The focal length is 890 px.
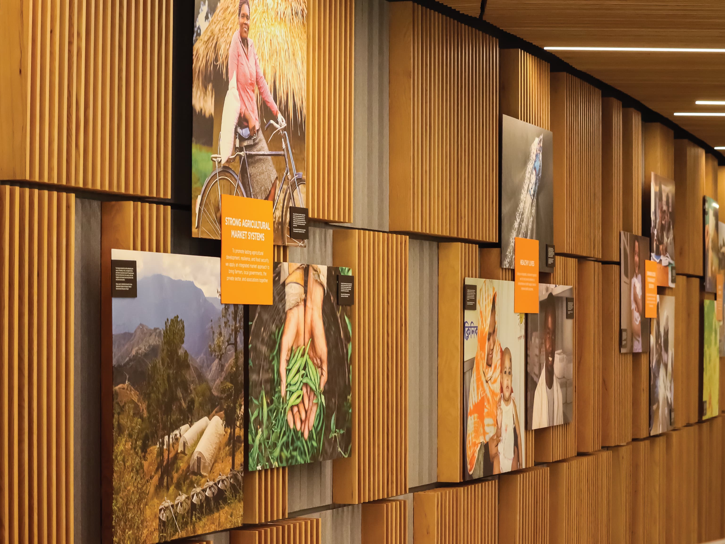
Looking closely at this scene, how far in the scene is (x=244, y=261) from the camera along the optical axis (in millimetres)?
3682

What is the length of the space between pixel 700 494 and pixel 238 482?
22.7 ft

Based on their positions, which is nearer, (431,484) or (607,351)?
(431,484)

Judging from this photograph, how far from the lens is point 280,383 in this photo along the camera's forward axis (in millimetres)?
3861

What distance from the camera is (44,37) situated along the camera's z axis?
290 cm

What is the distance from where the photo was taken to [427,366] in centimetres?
499

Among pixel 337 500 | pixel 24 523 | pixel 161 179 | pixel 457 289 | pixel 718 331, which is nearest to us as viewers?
pixel 24 523

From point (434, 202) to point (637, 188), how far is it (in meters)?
3.37

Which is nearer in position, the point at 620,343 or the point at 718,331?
the point at 620,343

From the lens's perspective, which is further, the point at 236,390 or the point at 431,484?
the point at 431,484

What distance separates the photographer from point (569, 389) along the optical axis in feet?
20.9

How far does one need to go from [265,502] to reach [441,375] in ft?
5.15

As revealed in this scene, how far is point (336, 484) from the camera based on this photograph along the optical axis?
14.1 feet

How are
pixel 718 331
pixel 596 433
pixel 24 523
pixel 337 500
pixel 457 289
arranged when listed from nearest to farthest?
pixel 24 523
pixel 337 500
pixel 457 289
pixel 596 433
pixel 718 331

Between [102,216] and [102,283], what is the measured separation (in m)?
0.25

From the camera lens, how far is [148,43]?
3288 millimetres

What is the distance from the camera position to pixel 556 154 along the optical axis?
21.2 ft

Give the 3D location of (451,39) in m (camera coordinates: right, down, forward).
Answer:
(0.51, -1.33, 5.11)

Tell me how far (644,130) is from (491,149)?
317 centimetres

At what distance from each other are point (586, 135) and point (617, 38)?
3.26 feet

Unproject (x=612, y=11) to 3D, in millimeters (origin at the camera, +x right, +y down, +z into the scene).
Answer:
(1494, -1556, 5338)

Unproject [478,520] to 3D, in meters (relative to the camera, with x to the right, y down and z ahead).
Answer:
(0.69, 1.47, 5.29)

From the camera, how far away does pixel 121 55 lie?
10.5 ft
